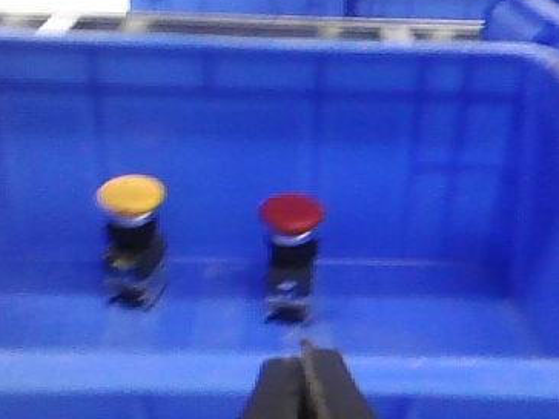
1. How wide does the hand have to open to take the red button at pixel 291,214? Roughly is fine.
4 centimetres
